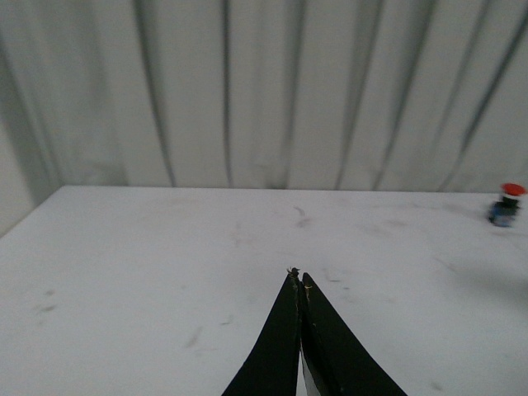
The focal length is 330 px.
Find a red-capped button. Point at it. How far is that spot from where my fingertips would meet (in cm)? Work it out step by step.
Where the fingertips would meet: at (292, 272), depth ≈ 10.2 cm
Red-capped button: at (507, 202), depth ≈ 58.2 cm
Forward = object depth - fingertip depth = 58.2 - 10.2 = 48.0 cm
Right of the fingertips ≈ 42.6 cm
Down from the fingertips ≈ -2.2 cm
Total distance = √(forward² + right² + down²) = √(48.0² + 42.6² + (-2.2)²) = 64.2 cm
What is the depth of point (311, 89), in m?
0.56
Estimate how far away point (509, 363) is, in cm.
37.0
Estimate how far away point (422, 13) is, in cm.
51.7
